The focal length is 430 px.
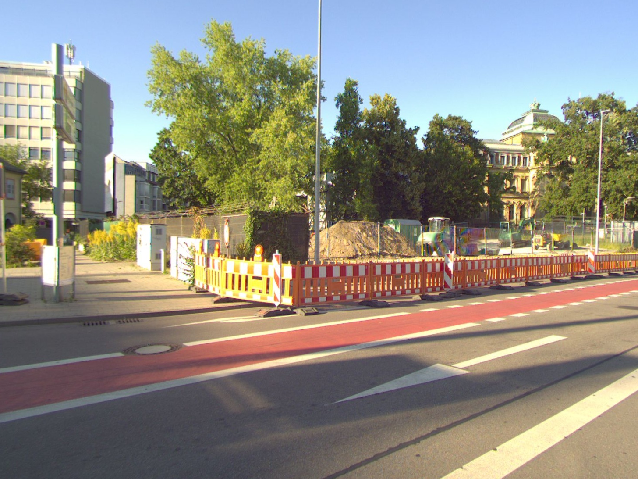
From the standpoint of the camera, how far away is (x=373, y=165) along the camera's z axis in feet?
153

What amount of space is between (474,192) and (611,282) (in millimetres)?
37548

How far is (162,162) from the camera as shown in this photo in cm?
5462

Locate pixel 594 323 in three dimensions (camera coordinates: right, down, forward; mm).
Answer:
(5213, 1522, 8014)

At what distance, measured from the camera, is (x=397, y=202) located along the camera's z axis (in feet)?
166

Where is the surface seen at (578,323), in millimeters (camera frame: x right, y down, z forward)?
(4904, 1512, 8003)

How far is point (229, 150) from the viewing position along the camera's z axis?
4308 cm

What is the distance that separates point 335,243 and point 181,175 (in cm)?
3228

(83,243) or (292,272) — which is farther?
(83,243)

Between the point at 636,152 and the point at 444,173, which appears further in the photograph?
the point at 636,152

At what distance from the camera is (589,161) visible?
206 ft

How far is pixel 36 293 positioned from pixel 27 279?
342cm

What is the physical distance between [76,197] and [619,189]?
8160 cm

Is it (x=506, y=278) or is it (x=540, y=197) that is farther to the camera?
(x=540, y=197)

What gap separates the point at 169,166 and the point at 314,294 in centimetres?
4099

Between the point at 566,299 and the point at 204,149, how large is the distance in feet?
154

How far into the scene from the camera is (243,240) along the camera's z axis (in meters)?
13.1

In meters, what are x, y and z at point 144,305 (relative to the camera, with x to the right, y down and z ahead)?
(-3.91, 1.43, 9.93)

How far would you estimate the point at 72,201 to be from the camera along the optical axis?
72.1 metres

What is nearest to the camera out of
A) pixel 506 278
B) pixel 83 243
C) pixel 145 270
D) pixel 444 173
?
pixel 506 278

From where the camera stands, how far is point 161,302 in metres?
10.4

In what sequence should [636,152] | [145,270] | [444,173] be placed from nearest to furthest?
[145,270] → [444,173] → [636,152]

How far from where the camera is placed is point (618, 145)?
62597mm
